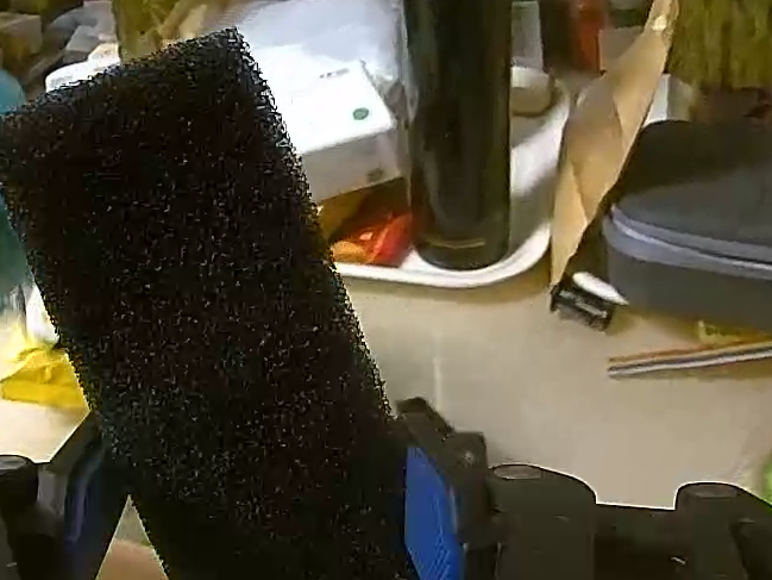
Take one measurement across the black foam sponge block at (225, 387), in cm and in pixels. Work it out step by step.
True size ≈ 3.5 cm
Edges: (105, 436), (359, 334)
Size in the image = √((359 − 105)² + (436 − 334)²) = 274 px
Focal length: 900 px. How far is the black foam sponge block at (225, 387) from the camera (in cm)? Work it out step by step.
Depth = focal length × true size ÷ size in the image = 900 × 3.5 ÷ 274 = 11.5 cm
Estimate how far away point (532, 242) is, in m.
0.553
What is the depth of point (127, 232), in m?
0.110
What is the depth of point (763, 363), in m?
0.447
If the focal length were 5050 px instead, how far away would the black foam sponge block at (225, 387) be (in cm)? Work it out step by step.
Depth = focal length × true size ÷ size in the image = 5050 × 3.5 ÷ 274 = 64.5 cm
